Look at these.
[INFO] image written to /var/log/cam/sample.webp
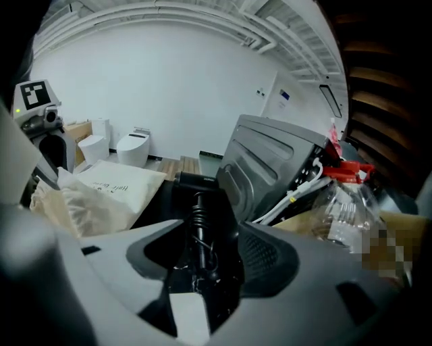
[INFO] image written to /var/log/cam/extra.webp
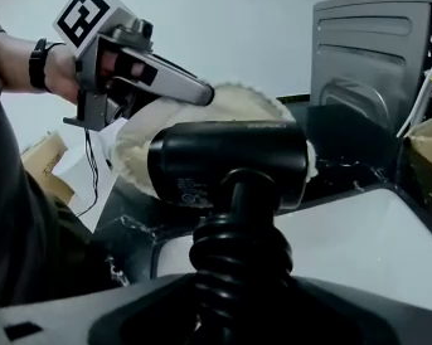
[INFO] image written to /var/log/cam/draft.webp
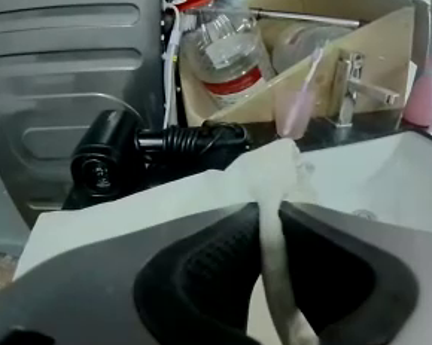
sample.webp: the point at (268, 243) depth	54 mm.
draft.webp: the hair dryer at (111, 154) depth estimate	257 mm.
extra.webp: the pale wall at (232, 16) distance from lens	1474 mm.
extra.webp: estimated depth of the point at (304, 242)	181 mm.
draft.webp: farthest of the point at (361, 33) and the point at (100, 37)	The point at (100, 37).
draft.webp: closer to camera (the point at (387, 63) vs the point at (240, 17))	The point at (387, 63).
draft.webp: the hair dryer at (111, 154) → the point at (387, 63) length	592 mm.
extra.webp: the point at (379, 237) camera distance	160 mm.
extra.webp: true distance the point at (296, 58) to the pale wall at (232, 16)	756 mm.
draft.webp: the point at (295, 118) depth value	389 mm.
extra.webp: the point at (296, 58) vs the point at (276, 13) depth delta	255 mm.
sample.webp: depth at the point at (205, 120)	1649 mm.
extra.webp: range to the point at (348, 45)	441 mm.
